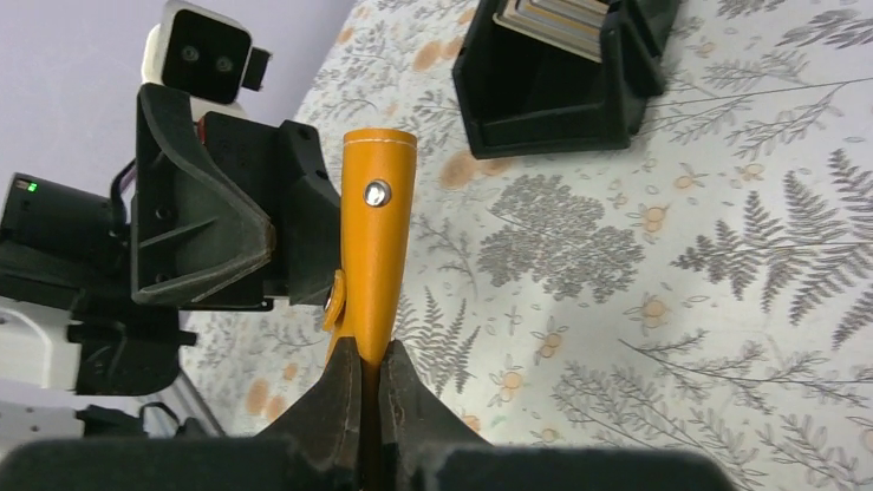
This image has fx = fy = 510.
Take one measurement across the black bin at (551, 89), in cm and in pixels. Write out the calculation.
True size ≈ 13.4 cm
Edges: (454, 79), (663, 79)
Size in the image = 663 − 454 = 209 px
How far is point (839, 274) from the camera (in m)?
0.232
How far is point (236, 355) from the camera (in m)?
0.592
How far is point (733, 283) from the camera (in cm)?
26.0
